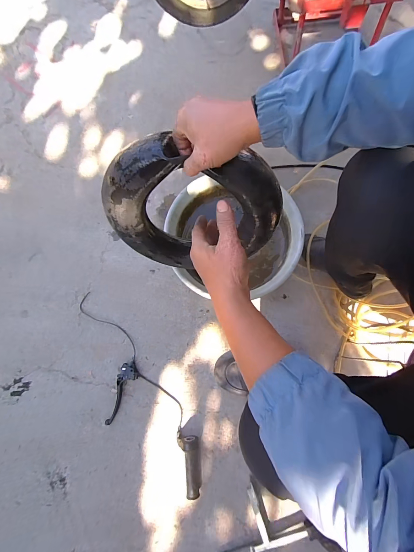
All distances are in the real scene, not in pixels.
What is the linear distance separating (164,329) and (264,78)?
3.303 ft

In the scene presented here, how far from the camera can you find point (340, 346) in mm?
724

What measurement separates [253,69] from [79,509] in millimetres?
1537

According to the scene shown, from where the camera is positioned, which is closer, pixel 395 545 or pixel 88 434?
pixel 395 545

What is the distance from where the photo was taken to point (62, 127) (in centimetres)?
99.6

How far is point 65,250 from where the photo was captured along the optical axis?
86.7 cm

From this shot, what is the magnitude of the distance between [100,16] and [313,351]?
1.525 meters

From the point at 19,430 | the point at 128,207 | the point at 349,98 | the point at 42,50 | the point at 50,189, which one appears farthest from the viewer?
the point at 42,50

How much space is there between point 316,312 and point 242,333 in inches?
22.28

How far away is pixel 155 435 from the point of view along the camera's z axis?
27.85 inches

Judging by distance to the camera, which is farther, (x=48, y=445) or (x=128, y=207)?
(x=48, y=445)

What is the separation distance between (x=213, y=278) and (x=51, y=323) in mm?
703

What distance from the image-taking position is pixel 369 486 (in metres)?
0.172

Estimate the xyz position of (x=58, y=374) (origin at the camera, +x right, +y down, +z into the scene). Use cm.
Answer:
(-43.3, 29.4, 77.7)

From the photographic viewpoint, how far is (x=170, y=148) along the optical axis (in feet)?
1.258

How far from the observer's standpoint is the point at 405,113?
253mm

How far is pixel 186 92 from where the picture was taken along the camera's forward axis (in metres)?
1.019

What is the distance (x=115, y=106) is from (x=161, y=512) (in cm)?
131.3

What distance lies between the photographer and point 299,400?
0.736 ft

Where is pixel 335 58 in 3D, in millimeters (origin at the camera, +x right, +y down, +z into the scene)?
(129, -215, 256)

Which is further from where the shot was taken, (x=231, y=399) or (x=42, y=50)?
(x=42, y=50)

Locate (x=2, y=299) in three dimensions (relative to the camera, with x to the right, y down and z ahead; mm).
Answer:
(-637, 76, 844)

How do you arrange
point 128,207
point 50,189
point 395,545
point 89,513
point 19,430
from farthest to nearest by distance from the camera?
point 50,189 > point 19,430 > point 89,513 > point 128,207 > point 395,545
